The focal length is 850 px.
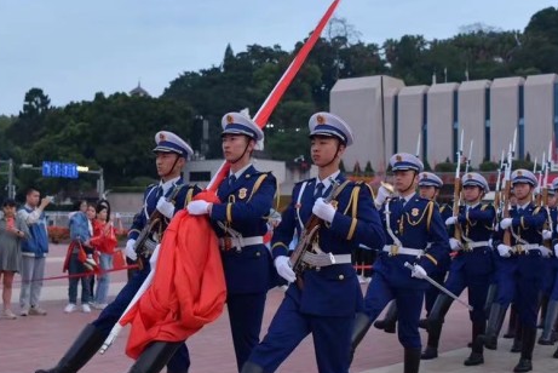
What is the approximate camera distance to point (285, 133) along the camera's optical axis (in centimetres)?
6688

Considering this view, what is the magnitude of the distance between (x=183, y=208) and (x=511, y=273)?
15.3 ft

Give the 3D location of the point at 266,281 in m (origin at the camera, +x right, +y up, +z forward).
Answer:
(-0.08, -0.59, 5.31)

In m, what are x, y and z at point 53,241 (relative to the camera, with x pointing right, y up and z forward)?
(-8.49, -2.07, 31.96)

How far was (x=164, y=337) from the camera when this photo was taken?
15.9 ft

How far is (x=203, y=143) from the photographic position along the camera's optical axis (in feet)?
219

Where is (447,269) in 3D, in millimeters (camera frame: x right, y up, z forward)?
(1751, -860, 8853)

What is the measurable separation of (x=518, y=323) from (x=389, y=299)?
116 inches

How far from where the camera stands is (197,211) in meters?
4.97

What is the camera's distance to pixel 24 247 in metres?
12.7

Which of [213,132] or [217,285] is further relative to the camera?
[213,132]

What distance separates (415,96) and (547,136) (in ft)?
33.2

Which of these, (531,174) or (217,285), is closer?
(217,285)

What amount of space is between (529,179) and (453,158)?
5218cm

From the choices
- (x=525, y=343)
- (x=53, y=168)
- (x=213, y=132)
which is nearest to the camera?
(x=525, y=343)

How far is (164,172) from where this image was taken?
19.1 ft

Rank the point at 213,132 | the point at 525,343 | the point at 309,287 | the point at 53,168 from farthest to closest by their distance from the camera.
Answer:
1. the point at 213,132
2. the point at 53,168
3. the point at 525,343
4. the point at 309,287

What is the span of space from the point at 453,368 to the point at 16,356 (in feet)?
14.5

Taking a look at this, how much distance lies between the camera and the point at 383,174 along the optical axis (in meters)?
10.4

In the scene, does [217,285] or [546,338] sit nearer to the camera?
[217,285]

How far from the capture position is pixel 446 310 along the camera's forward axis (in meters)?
9.32

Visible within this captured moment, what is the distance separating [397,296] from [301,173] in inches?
2026

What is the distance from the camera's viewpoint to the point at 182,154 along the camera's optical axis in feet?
19.2
